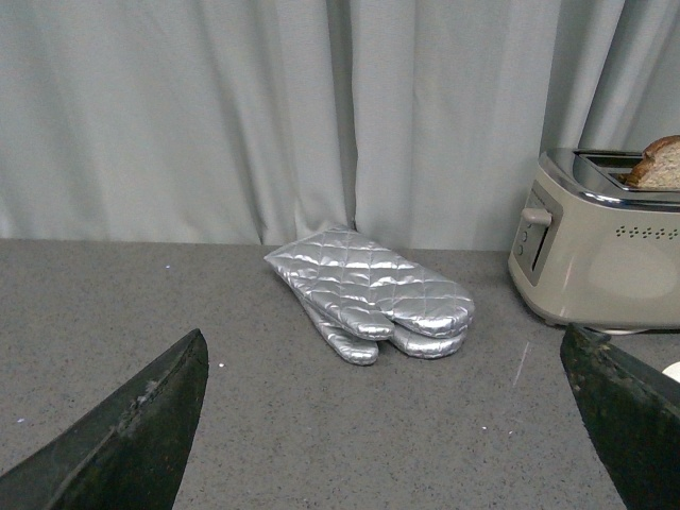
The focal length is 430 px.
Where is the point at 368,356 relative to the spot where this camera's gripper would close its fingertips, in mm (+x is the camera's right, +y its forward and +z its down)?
(22, 368, 87)

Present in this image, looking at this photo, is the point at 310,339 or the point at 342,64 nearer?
the point at 310,339

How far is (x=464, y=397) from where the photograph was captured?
0.443 m

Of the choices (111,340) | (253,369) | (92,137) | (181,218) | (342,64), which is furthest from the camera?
(181,218)

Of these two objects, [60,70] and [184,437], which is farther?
[60,70]

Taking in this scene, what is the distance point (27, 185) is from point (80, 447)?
0.737 m

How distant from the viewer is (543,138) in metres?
0.606

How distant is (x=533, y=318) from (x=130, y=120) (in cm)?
61.2

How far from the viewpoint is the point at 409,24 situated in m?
0.502

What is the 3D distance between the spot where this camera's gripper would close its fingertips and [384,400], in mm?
360

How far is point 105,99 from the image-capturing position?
22.49 inches

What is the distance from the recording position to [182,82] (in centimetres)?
55.6

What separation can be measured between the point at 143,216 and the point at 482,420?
568 mm

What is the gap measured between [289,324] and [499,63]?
1.394ft

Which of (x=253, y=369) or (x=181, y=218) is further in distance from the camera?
(x=181, y=218)

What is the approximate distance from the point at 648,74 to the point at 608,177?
0.217 m

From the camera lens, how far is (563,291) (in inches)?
19.74

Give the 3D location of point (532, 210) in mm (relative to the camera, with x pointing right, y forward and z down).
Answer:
(228, 497, -59)

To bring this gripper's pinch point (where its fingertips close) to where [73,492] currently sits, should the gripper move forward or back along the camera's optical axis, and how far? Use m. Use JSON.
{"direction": "back", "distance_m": 0.045}

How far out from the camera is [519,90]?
54.8 cm

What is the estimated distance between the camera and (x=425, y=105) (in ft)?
1.905

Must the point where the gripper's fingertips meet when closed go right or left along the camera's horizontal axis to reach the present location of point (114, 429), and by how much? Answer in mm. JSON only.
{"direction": "left", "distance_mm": 46}

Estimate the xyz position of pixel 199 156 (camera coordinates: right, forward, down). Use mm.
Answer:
(-203, 614, -152)

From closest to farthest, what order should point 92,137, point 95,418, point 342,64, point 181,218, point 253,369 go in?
point 95,418, point 253,369, point 342,64, point 92,137, point 181,218

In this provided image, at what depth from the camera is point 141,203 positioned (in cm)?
66.0

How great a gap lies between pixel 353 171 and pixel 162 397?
1.891 ft

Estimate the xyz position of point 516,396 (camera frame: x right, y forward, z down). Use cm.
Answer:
(18.7, 44.4, 14.3)
